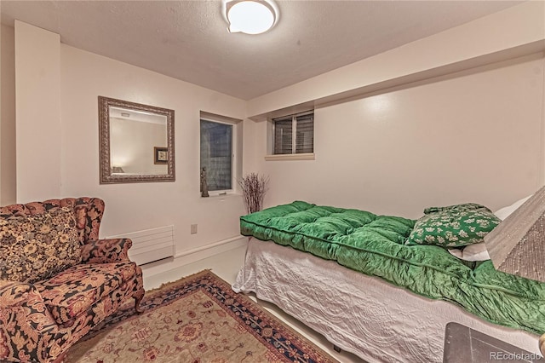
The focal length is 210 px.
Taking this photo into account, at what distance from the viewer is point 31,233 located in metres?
1.43

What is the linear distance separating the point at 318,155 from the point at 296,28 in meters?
1.48

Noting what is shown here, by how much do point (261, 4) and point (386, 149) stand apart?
1734 mm

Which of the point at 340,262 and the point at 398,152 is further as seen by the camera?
the point at 398,152

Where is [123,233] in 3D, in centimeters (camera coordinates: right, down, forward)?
(-162, 56, 229)

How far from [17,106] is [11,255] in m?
1.16

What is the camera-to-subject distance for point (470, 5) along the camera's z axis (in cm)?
142

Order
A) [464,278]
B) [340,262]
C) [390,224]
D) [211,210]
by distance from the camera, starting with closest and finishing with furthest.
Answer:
1. [464,278]
2. [340,262]
3. [390,224]
4. [211,210]

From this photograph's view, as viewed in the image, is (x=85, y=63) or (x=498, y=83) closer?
(x=498, y=83)

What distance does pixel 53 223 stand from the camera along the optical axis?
1535mm

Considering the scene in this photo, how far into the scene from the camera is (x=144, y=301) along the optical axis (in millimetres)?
1903

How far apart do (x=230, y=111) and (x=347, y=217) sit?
234 centimetres

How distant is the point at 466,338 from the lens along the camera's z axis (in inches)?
30.5

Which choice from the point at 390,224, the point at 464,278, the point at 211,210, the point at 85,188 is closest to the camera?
the point at 464,278

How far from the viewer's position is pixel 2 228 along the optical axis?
1345 mm

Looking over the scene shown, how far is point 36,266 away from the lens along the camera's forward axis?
1.38 m

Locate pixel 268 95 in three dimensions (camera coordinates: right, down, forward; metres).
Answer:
(-0.06, -1.26, 3.10)

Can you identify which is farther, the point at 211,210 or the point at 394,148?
the point at 211,210

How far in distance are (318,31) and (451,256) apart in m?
1.82

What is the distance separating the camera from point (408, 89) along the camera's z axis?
2.07 meters

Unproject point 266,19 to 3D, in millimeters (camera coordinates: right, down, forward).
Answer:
(-45, -1152, 1493)

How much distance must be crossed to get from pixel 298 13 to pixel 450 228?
5.69 ft

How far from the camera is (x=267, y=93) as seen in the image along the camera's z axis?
3102 mm
